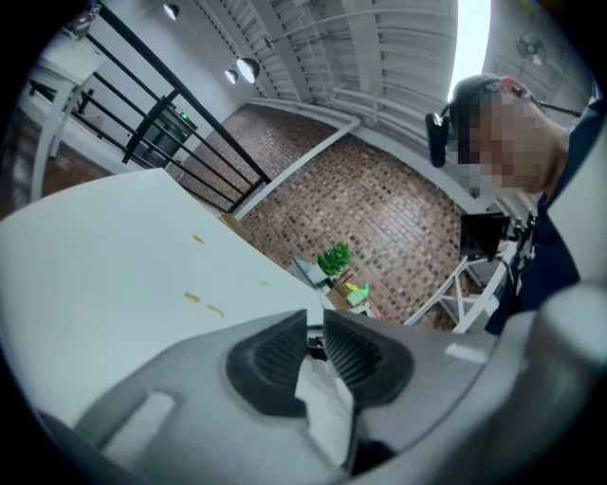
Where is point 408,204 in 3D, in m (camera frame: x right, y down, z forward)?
(1.027, -0.372, 1.279)

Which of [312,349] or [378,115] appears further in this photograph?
[378,115]

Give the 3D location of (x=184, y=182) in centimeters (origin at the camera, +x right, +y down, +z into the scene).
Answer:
(-371.1, -173.0, 329.5)

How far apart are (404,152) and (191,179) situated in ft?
15.835

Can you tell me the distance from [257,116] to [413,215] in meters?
4.296

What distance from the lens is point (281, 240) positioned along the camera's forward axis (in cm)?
161.5

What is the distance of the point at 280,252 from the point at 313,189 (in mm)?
844

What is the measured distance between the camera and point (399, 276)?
114.0 centimetres

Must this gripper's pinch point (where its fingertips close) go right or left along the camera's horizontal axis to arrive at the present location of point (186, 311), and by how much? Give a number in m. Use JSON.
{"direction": "left", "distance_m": 0.178}

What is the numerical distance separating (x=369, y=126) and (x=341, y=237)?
1.792 m

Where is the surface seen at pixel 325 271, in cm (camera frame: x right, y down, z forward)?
(9.1, 16.8, 74.7)

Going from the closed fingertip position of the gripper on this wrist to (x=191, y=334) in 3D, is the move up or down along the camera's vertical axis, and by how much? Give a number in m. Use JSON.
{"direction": "down", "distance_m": 0.070}

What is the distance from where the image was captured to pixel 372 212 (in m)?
1.379

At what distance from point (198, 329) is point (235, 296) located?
4.33 inches

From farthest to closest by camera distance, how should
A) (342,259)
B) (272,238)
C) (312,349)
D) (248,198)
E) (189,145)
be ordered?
1. (189,145)
2. (248,198)
3. (272,238)
4. (342,259)
5. (312,349)

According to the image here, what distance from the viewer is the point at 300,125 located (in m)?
2.201

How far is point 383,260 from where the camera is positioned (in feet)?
4.012

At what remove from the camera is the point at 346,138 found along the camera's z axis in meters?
1.763

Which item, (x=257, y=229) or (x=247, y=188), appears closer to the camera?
(x=257, y=229)

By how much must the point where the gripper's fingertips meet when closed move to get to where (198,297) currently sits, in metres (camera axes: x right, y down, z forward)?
(-0.182, 0.038, 0.074)

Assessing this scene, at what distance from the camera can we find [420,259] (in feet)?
3.653

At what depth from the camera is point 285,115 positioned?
2526mm

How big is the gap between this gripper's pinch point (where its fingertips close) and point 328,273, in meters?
0.667

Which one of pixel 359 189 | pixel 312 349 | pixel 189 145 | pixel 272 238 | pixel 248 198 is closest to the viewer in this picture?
pixel 312 349

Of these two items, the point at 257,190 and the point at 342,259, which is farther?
the point at 257,190

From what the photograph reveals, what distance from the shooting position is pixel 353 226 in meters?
1.402

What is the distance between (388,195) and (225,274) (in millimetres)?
1596
